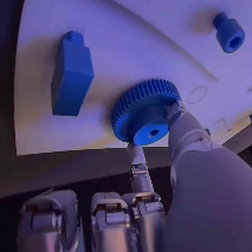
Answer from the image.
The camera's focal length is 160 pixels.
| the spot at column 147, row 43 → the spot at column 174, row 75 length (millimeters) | 37 |
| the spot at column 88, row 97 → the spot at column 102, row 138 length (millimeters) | 51 |
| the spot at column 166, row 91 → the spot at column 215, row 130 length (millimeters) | 187 |
